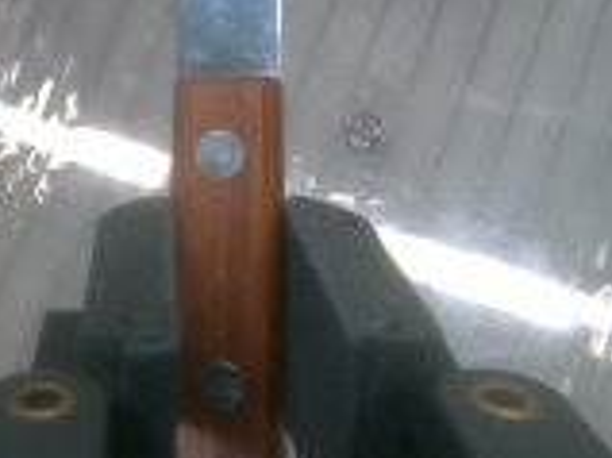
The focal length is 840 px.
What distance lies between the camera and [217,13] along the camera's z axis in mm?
88

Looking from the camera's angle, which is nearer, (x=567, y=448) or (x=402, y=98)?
(x=567, y=448)

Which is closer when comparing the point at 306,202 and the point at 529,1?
the point at 306,202

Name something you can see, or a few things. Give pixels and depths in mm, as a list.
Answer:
- wooden-handled knife (225, 225): 87 mm

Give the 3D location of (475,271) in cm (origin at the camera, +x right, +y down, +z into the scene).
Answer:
(3.2, 0.8, 17.0)

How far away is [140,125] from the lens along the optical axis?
0.551ft

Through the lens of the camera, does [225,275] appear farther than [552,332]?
No

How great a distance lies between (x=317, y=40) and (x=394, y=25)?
1.6 centimetres

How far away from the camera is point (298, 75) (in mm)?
172

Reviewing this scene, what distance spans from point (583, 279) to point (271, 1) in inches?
4.19

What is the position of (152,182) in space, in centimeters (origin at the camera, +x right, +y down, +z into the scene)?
(-3.2, -0.9, 16.8)

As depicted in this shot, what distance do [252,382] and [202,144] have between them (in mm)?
25

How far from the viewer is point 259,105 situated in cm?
8.7

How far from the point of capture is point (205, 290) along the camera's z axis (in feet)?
0.28

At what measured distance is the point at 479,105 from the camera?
17.6 centimetres

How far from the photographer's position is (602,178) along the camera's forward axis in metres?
0.18

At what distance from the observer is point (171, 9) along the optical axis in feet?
0.57
